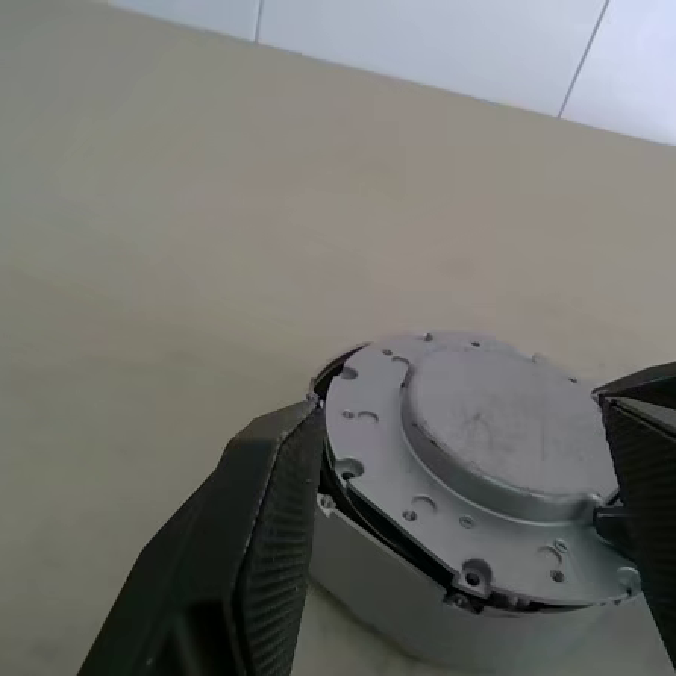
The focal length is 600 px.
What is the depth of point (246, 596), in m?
0.06
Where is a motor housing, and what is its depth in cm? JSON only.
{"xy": [414, 584], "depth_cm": 12.7}
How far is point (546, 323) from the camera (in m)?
0.29
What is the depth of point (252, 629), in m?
0.06
